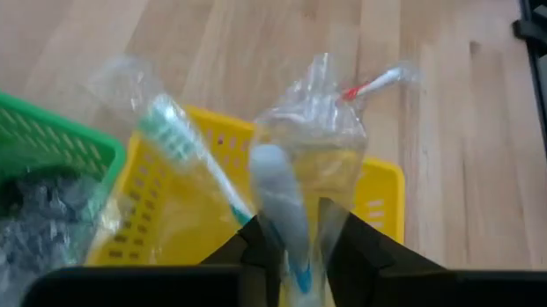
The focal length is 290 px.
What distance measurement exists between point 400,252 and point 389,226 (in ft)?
0.357

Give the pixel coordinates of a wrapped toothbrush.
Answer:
(284, 212)

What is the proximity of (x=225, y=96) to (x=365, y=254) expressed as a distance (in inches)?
7.00

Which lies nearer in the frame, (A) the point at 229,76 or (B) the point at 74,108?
(B) the point at 74,108

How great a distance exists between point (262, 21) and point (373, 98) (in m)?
0.121

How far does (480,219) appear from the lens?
24.9cm

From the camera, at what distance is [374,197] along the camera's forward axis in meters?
0.181

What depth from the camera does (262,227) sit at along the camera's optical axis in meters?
0.078

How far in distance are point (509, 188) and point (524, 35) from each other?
21.4 centimetres

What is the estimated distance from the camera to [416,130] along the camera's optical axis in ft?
0.856

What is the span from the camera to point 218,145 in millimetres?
167

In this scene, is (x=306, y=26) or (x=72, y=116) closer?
(x=72, y=116)

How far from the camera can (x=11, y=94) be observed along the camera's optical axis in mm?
178

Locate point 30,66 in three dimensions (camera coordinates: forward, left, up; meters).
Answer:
(0.186, 0.160, 0.057)

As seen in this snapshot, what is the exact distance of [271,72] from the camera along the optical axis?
23.7 cm

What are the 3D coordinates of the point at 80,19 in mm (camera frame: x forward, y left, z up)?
(206, 140, 97)

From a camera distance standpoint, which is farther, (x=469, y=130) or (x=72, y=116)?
(x=469, y=130)

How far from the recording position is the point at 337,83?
252 millimetres
